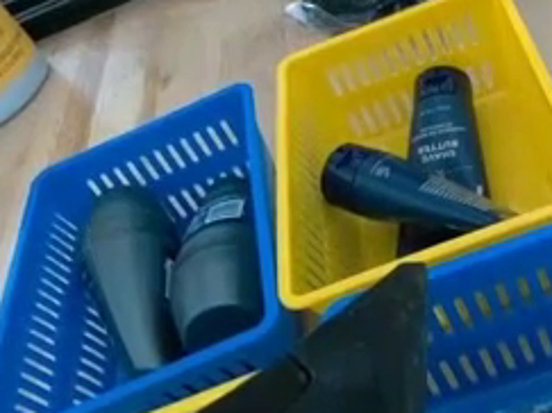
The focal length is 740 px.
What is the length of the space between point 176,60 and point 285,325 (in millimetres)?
324

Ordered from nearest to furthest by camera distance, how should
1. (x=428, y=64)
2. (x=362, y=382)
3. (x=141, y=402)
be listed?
(x=362, y=382) → (x=141, y=402) → (x=428, y=64)

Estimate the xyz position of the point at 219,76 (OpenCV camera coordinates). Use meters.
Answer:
(-0.034, -0.084, 0.493)

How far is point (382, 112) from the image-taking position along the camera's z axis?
1.179 ft

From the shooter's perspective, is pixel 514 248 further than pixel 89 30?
No

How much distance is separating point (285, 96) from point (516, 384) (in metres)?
0.160

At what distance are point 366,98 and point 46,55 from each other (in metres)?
0.364

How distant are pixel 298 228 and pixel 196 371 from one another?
0.063m

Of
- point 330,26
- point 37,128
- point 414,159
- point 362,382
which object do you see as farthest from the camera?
point 37,128

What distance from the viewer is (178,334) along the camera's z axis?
1.000 feet

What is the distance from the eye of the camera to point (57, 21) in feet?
2.156

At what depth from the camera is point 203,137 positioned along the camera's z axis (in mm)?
369

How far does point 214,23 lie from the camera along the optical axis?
549 millimetres

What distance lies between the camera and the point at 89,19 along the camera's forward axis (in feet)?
2.144

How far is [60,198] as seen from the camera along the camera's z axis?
37.6 centimetres

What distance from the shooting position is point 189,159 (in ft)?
1.229

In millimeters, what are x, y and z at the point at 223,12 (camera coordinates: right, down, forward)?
(-36, -141, 553)

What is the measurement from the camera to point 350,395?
2.64 inches

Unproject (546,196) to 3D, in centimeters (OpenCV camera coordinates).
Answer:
(11.1, -0.4, 29.0)

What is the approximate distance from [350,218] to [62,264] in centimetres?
12.8

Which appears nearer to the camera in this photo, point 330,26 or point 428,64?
point 428,64

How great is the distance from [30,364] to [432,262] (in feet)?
0.542

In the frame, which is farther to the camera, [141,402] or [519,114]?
[519,114]
